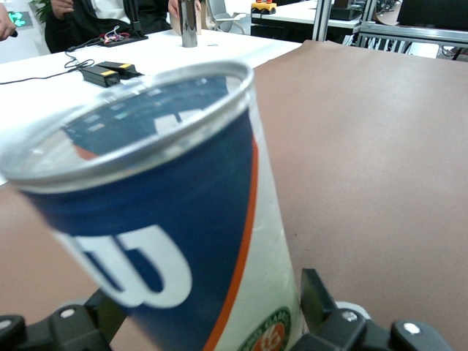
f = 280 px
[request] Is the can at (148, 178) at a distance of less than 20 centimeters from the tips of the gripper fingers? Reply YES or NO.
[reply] YES
